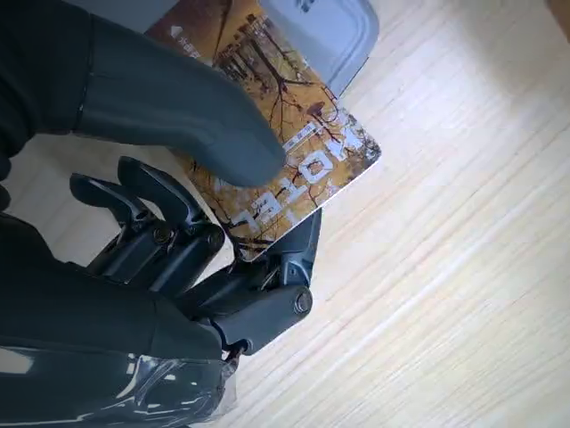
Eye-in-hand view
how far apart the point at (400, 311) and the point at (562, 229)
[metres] 0.11 meters
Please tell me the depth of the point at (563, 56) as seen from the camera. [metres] 0.20 meters
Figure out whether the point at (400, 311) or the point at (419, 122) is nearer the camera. the point at (419, 122)
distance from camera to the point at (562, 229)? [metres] 0.24 meters
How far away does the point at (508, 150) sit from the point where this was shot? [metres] 0.22 meters
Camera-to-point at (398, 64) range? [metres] 0.19 meters
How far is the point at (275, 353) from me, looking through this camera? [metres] 0.24 meters
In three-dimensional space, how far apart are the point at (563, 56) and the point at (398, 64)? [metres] 0.09 meters
